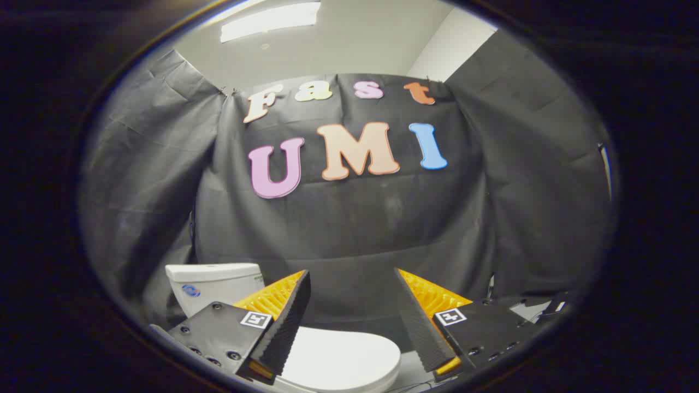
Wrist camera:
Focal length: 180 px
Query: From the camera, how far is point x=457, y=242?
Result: 28.9 in
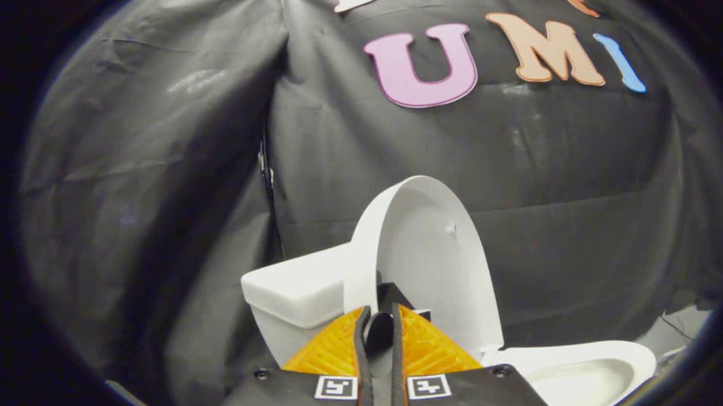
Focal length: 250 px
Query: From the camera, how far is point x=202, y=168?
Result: 18.7 in
